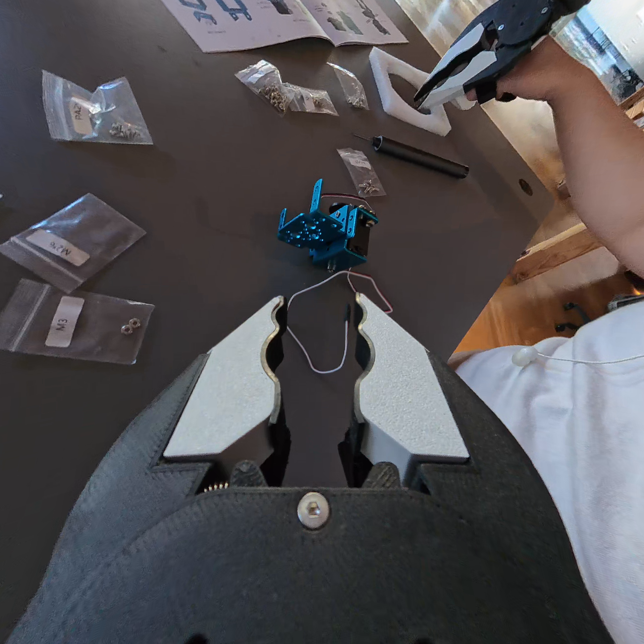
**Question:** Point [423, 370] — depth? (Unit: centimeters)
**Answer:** ~8.6 cm

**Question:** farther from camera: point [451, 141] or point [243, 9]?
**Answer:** point [451, 141]

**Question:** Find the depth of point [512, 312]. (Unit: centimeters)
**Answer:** ~215.5 cm

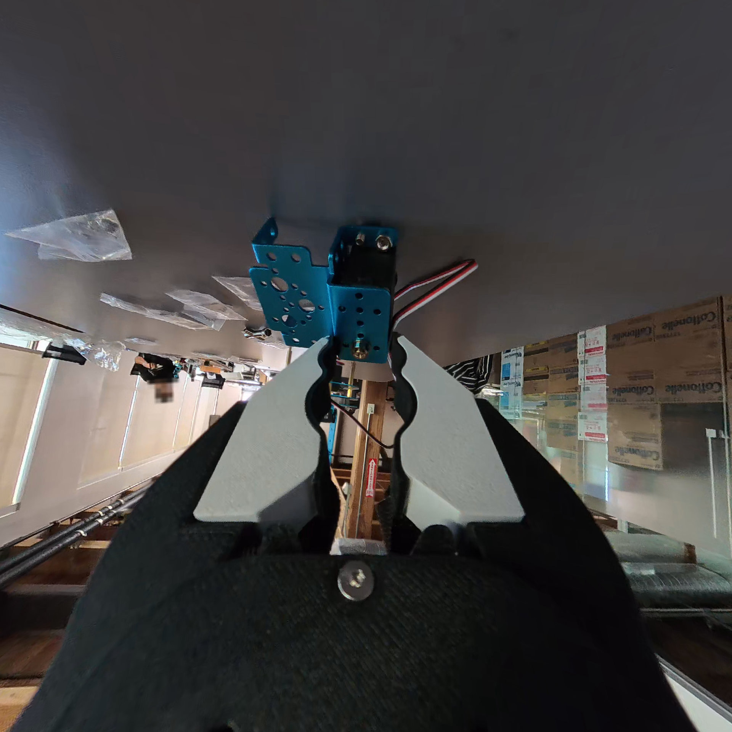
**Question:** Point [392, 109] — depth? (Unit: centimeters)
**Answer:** ~8.1 cm

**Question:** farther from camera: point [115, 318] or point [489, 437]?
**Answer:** point [115, 318]

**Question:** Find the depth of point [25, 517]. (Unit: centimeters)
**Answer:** ~376.0 cm

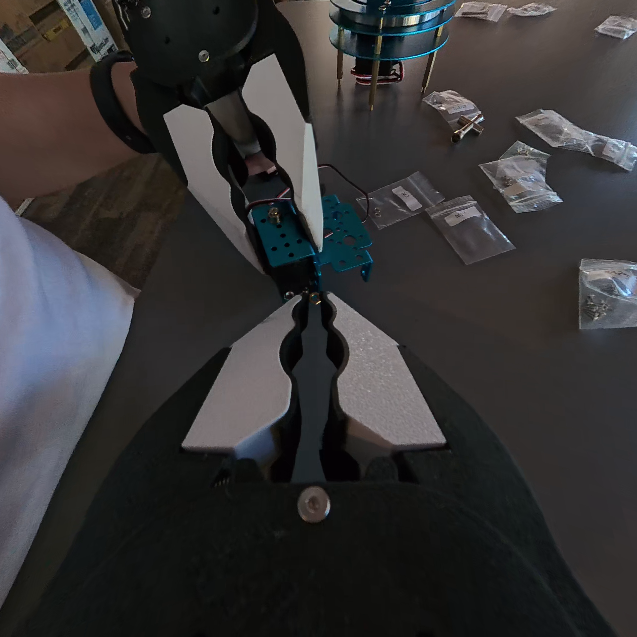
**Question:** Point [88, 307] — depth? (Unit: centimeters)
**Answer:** ~16.6 cm

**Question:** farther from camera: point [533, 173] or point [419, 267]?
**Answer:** point [533, 173]

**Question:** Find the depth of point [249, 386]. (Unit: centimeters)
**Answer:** ~8.0 cm

